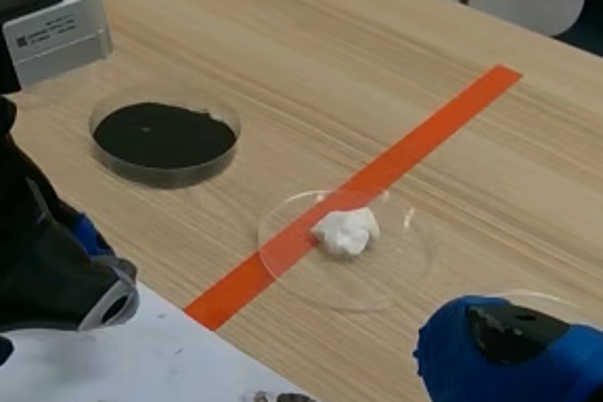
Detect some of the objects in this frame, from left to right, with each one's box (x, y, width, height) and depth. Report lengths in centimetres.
1. petri dish: [88, 86, 153, 102]; 49.0 cm
2. orange tape strip: [186, 67, 335, 264]; 40.9 cm
3. petri dish: [258, 191, 178, 121]; 42.0 cm
4. white cotton ball: [312, 207, 67, 51]; 42.0 cm

